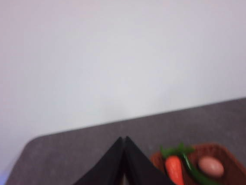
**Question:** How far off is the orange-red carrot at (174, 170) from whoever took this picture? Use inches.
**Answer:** The orange-red carrot at (174, 170) appears at a camera distance of 17.9 in.

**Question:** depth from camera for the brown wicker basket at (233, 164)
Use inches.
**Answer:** The brown wicker basket at (233, 164) lies at roughly 17.8 in from the camera.

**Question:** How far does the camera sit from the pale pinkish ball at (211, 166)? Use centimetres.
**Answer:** The pale pinkish ball at (211, 166) appears at a camera distance of 46.9 cm.

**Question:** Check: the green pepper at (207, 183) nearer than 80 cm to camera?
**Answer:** Yes.

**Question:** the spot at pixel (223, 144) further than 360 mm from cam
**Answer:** Yes.

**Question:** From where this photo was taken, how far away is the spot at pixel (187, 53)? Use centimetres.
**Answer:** The spot at pixel (187, 53) is at a depth of 74.7 cm.

